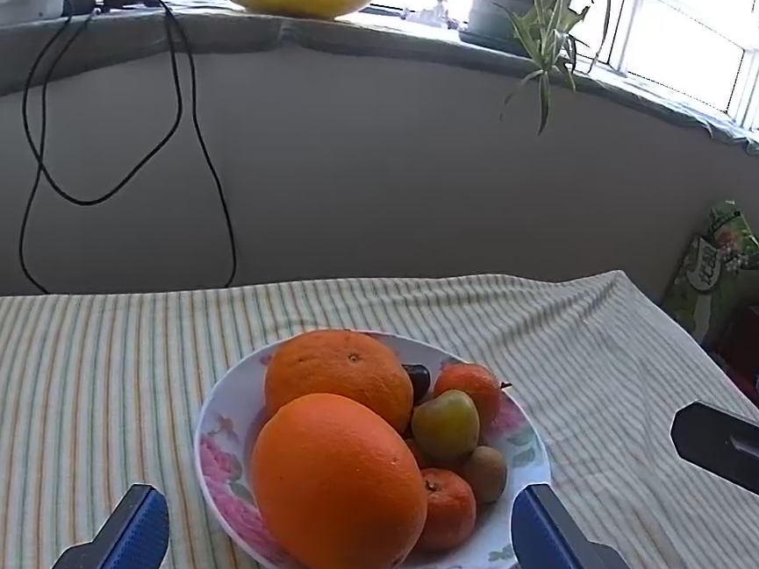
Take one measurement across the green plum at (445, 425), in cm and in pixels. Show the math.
True size ~ 3.4 cm
Edges: (435, 397), (459, 464)
Apparent size = sqrt((459 - 435)**2 + (464 - 397)**2) = 71 px
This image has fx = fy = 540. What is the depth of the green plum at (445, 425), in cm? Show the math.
Distance = focal length * true size / apparent size = 540 * 3.4 / 71 = 25.9 cm
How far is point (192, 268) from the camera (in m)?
0.59
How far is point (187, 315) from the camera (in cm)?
36.7
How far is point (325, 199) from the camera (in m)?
0.59
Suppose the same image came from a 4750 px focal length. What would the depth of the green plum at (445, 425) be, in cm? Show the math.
Distance = focal length * true size / apparent size = 4750 * 3.4 / 71 = 227.5 cm
